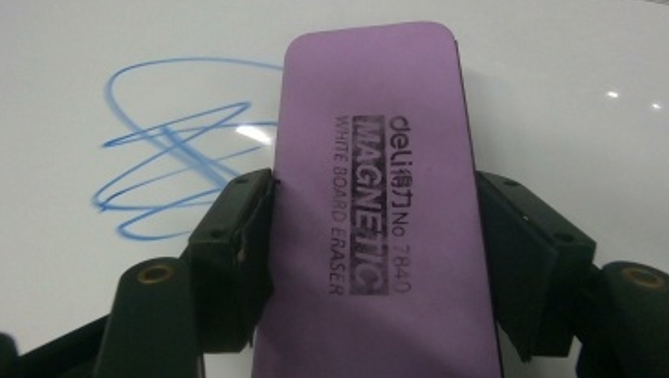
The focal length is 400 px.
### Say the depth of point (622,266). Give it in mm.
roughly 67 millimetres

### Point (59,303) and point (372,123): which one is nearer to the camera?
point (372,123)

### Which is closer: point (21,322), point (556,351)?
point (556,351)

